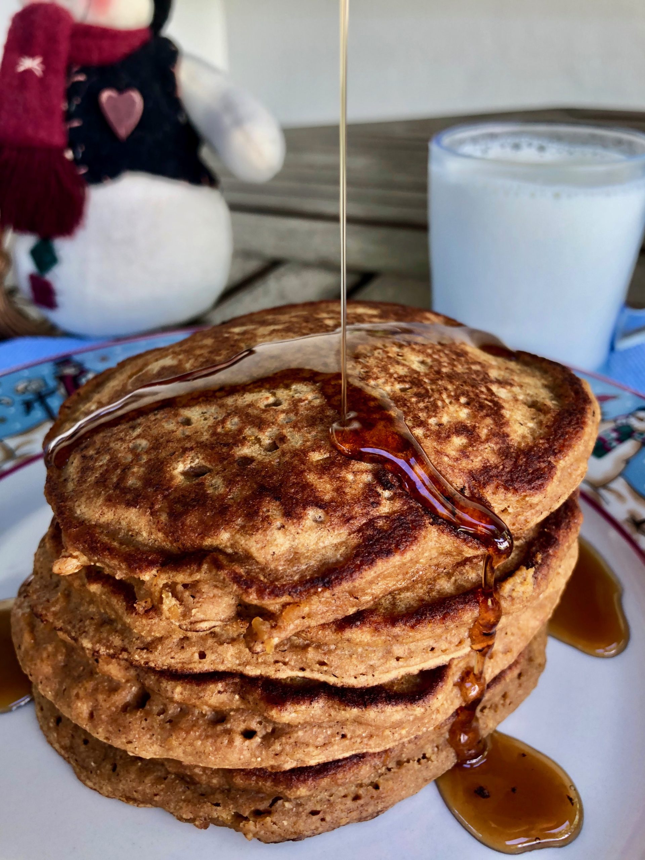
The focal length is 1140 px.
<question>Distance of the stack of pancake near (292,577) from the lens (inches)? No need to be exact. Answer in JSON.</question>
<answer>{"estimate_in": 9}</answer>
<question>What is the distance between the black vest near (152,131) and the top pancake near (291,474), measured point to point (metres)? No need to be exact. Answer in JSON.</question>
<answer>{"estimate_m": 0.19}</answer>
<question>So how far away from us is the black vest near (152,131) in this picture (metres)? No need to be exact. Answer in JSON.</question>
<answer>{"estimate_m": 0.39}</answer>
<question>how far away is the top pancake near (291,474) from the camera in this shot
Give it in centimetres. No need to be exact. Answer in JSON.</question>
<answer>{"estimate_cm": 25}</answer>
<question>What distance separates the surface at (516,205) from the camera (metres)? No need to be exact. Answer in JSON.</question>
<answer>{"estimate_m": 0.37}</answer>
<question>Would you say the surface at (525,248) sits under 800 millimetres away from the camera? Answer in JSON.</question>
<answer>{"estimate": true}</answer>
